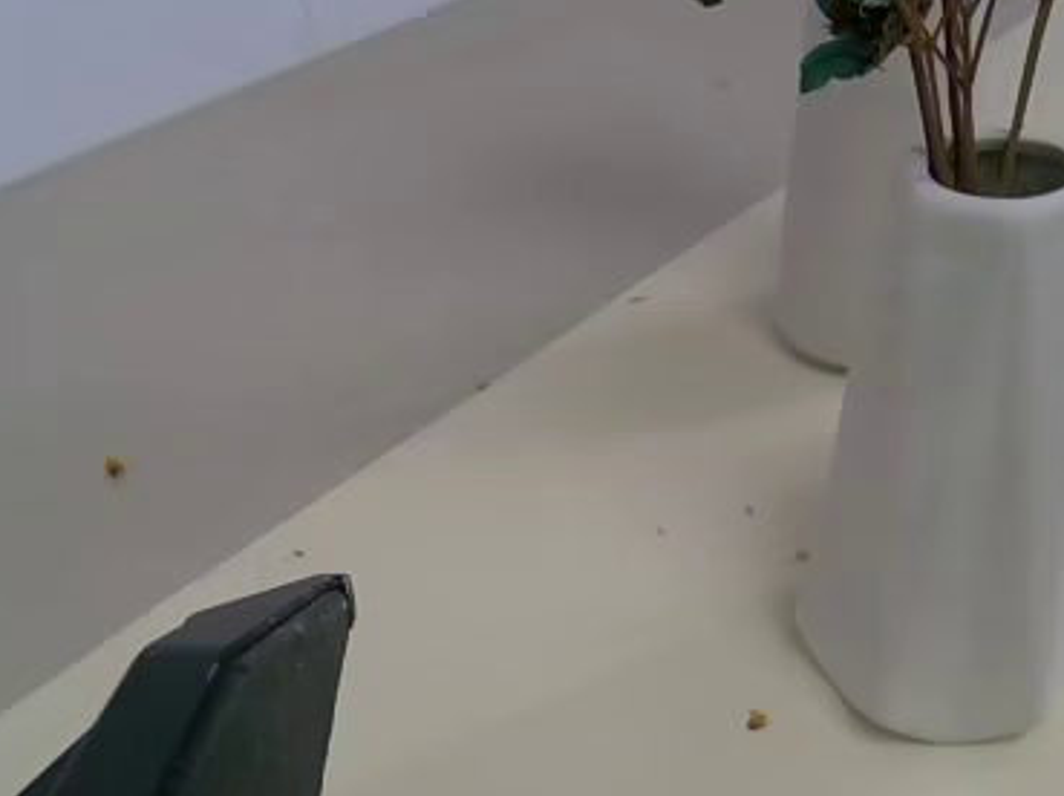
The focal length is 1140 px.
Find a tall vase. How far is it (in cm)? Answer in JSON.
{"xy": [961, 532], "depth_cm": 25.3}
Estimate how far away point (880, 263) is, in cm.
24.1
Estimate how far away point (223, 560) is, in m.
0.380
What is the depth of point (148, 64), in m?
0.683
